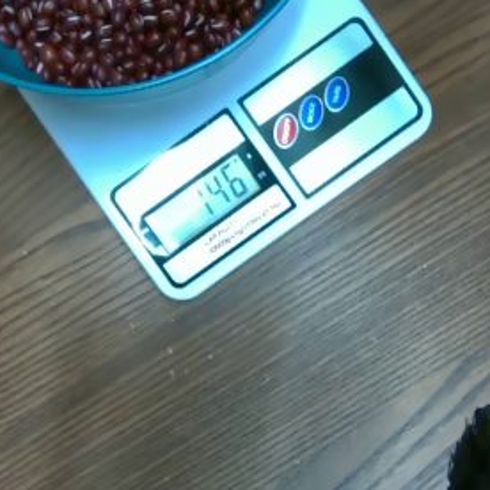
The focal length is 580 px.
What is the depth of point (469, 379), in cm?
27.2
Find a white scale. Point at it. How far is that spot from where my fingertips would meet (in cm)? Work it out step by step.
Where the fingertips would meet: at (183, 449), depth ≈ 9.5 cm
White scale: at (215, 160), depth ≈ 26.6 cm
Forward = object depth - fingertip depth = 26.6 - 9.5 = 17.1 cm
Right of the fingertips ≈ 1.3 cm
Down from the fingertips ≈ -7.3 cm
Total distance = √(forward² + right² + down²) = √(17.1² + 1.3² + (-7.3)²) = 18.6 cm
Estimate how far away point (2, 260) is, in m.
0.290
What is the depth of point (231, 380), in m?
0.279
